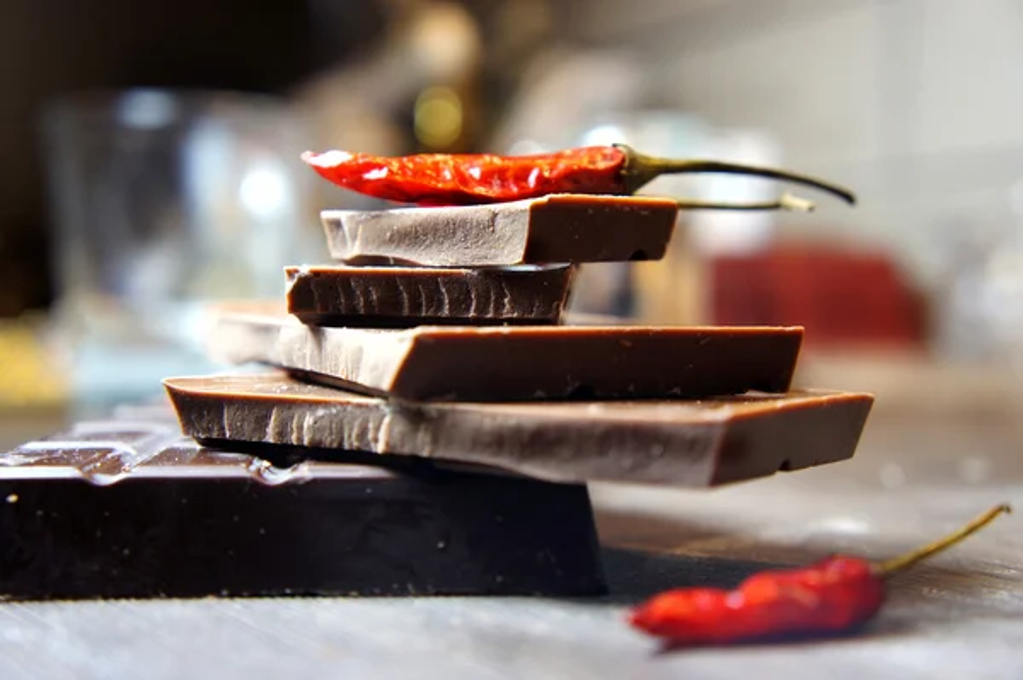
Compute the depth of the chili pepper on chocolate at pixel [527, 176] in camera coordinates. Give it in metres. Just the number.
0.181

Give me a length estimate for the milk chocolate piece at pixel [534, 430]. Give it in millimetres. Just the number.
60

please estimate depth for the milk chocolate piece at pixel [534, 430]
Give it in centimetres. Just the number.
15.8

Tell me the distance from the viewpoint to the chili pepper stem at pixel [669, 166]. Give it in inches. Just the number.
7.3

